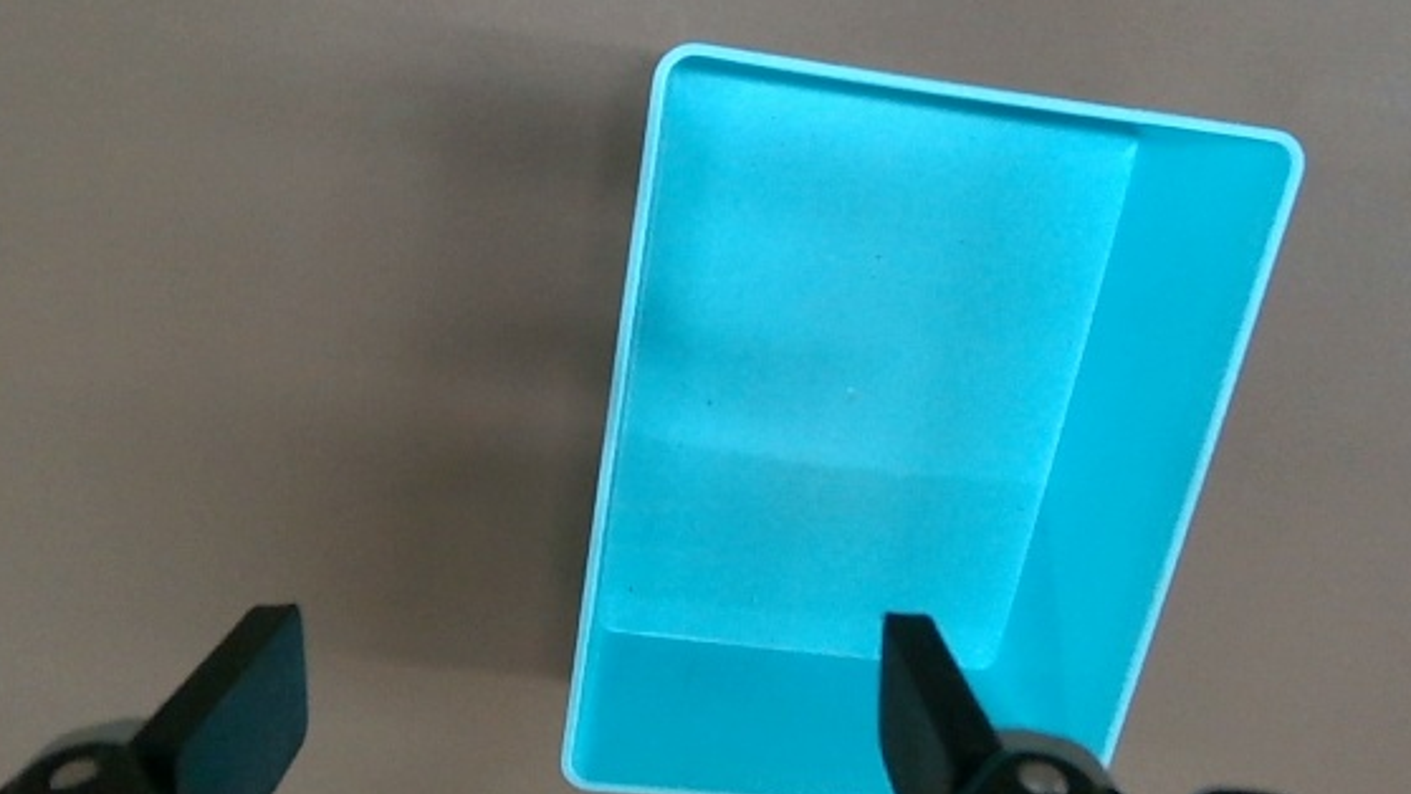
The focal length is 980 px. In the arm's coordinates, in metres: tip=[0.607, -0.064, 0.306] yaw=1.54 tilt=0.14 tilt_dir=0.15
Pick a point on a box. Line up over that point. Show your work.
Box: at (863, 329)
Spot straight below the gripper: (619, 248)
Error right in the image ≈ 0.118 m
Error up in the image ≈ -0.043 m
Image right, in the arm's axes = (cos(yaw), sin(yaw)) = (cos(1.54), sin(1.54)) = (0.031, 1.000)
Image up, in the arm's axes = (-sin(yaw), cos(yaw)) = (-1.000, 0.031)
Move = error right · image right + error up · image up = 0.118 · (0.031, 1.000) + (-0.043) · (-1.000, 0.031) = (0.047, 0.117) m
Goal = tip + move = (0.607, -0.064) + (0.047, 0.117) = (0.654, 0.053) m
Length of the move = √(0.047² + 0.117²) = 0.126 m
Lined up to begin with (within 0.02 m)? 0.126 ≥ 0.02, so no
